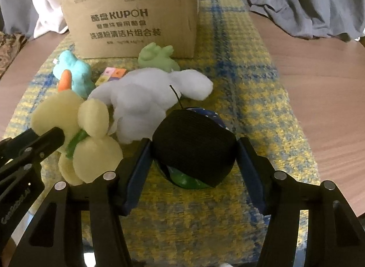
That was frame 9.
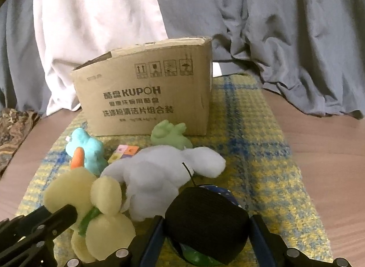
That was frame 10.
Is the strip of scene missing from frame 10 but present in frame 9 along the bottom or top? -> bottom
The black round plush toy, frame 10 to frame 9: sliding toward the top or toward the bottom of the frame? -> toward the top
